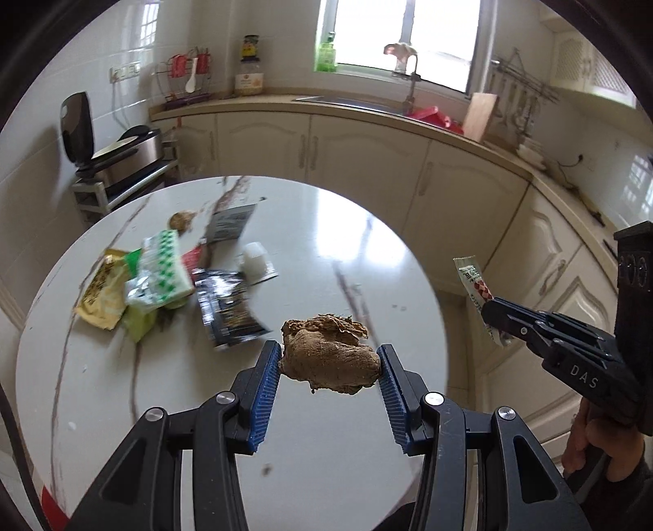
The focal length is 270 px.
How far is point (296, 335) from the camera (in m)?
0.122
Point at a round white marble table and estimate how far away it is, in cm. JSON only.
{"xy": [327, 229], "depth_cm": 43.4}
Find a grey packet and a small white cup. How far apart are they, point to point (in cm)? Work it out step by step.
Grey packet: pixel (231, 223), depth ≈ 36.6 cm
Small white cup: pixel (255, 257), depth ≈ 31.7 cm
Gap across the image ≈ 7.7 cm
Depth gap = 36.6 - 31.7 = 4.9 cm
Straight-line distance = √(gap across the image² + depth gap²) = √(7.7² + 4.9²) = 9.1 cm
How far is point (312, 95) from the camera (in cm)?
119.4
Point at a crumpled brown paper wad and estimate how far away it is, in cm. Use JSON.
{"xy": [329, 355], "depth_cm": 11.2}
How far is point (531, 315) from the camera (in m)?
0.139
